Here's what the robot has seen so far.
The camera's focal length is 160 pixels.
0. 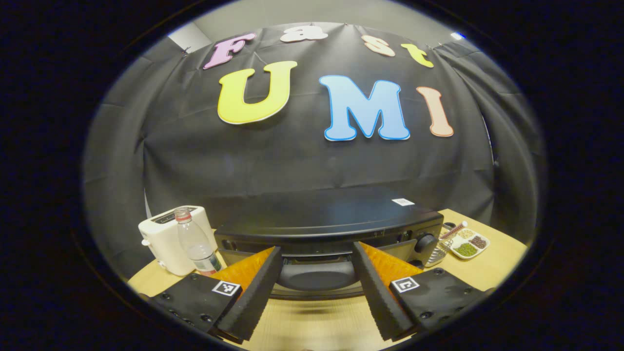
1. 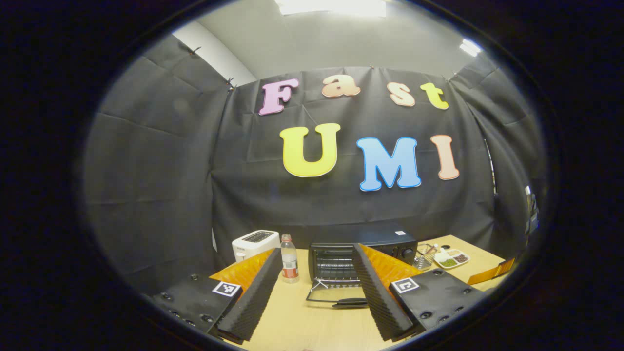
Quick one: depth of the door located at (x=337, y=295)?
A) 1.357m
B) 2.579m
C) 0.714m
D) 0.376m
D
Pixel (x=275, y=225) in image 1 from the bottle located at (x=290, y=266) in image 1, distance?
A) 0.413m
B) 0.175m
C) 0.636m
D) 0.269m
A
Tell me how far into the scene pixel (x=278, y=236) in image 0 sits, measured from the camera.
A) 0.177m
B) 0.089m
A
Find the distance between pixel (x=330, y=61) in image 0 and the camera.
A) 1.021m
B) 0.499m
B
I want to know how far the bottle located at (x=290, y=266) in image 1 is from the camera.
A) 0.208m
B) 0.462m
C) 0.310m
B
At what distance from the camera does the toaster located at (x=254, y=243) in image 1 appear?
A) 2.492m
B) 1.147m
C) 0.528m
C
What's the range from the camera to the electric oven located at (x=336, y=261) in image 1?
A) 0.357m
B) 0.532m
B
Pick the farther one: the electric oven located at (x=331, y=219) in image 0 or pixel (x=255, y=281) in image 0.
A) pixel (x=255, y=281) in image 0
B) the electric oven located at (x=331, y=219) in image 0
B
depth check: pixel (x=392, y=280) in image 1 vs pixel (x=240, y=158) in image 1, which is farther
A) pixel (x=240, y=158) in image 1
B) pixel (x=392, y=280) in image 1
A
